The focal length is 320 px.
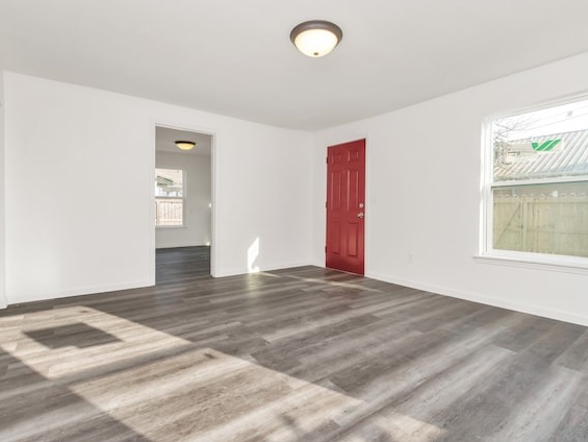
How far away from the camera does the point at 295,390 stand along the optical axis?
1922 mm

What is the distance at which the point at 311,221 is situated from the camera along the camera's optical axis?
6288 mm

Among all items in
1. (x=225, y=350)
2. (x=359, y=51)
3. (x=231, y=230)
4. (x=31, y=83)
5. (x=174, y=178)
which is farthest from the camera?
(x=174, y=178)

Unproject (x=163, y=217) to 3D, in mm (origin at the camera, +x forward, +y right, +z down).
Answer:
(8721, -3543, -102)

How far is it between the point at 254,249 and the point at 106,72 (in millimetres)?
3238

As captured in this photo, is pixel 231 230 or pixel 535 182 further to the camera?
pixel 231 230

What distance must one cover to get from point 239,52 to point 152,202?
7.97 ft

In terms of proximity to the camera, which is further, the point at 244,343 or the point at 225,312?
the point at 225,312

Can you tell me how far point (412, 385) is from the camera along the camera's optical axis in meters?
1.98

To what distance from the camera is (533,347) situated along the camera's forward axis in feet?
8.28

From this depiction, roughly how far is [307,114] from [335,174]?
126 centimetres

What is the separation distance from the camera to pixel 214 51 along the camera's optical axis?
3038mm

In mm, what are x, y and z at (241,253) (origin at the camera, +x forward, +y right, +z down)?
(5394, -877, 554)

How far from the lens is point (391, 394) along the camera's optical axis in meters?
1.88

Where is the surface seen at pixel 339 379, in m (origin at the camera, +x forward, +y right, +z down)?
(2.04, 0.30, 1.02)

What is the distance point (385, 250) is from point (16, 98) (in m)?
5.02

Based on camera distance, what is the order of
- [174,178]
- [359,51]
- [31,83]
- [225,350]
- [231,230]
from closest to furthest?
[225,350] → [359,51] → [31,83] → [231,230] → [174,178]

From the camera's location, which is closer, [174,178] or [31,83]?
[31,83]

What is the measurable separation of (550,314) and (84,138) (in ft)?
18.4

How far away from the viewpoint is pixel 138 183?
4349 mm

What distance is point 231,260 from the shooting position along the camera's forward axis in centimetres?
527

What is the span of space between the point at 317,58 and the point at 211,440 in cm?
317

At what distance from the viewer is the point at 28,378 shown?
6.78 feet
